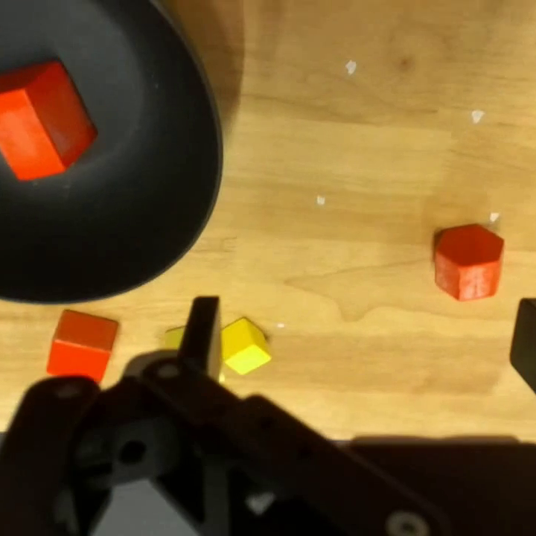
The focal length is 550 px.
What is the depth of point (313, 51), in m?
0.257
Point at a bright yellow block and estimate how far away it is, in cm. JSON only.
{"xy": [247, 356], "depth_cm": 37.3}
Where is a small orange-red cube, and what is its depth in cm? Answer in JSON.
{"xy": [85, 333], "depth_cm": 35.8}
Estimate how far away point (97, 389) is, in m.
0.107
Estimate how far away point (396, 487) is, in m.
0.074
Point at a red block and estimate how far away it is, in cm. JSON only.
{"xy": [29, 105], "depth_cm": 23.0}
